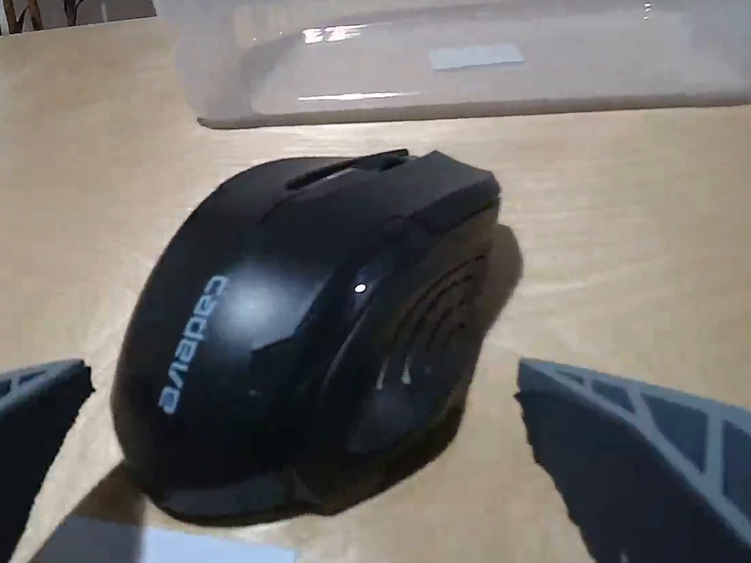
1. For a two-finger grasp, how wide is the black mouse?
about 6cm
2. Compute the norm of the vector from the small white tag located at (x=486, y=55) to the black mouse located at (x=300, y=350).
about 18cm
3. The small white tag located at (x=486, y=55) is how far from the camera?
about 25cm
